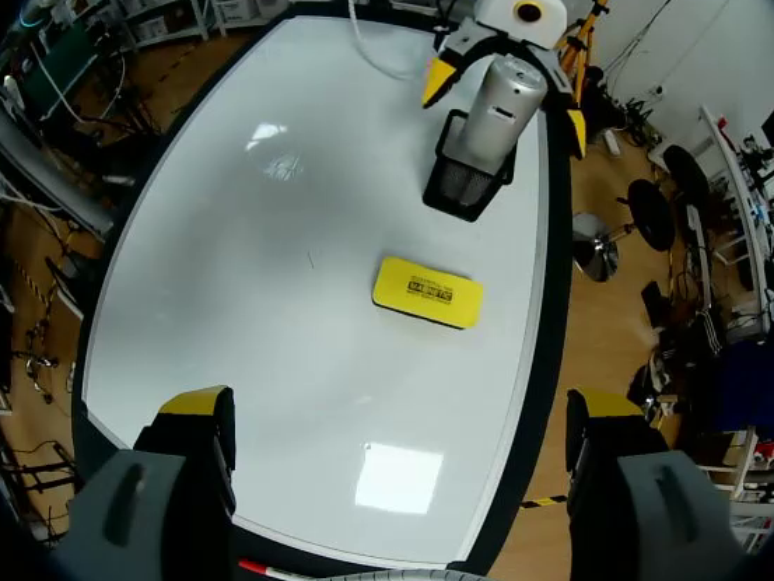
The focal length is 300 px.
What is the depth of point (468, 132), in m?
0.240
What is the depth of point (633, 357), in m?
1.153
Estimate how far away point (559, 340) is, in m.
0.326
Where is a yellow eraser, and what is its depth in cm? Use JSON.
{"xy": [416, 290], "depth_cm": 29.2}
